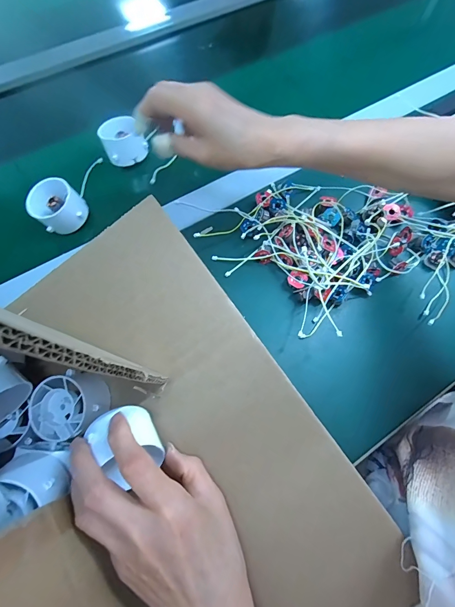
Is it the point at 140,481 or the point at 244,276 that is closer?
the point at 140,481

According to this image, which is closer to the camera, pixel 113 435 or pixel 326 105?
pixel 113 435

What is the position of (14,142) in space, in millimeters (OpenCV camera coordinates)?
(-346, -262, 505)

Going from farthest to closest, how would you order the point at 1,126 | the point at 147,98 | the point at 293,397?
the point at 1,126, the point at 147,98, the point at 293,397

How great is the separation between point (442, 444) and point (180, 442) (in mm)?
202

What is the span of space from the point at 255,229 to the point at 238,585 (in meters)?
0.30

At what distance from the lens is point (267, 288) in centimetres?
34.2

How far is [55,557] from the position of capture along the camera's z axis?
164mm

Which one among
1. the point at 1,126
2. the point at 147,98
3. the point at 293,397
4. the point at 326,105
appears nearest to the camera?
the point at 293,397

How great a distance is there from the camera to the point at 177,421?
0.25 meters

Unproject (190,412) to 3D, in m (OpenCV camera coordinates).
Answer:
(-0.029, 0.086, 0.247)

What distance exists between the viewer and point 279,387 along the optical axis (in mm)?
240

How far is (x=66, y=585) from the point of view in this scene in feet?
0.53

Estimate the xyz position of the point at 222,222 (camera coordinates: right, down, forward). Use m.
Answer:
(-0.005, -0.095, 0.361)

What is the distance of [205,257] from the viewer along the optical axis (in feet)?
1.14

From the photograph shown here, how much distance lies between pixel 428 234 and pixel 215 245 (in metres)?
0.24

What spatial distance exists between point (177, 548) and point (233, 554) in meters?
0.04

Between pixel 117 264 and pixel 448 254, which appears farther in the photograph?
pixel 448 254

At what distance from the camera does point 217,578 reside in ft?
0.60

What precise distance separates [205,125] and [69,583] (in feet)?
1.05

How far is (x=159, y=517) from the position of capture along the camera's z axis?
180mm

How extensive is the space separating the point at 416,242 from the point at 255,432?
28.6 centimetres

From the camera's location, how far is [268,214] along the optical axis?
356 millimetres
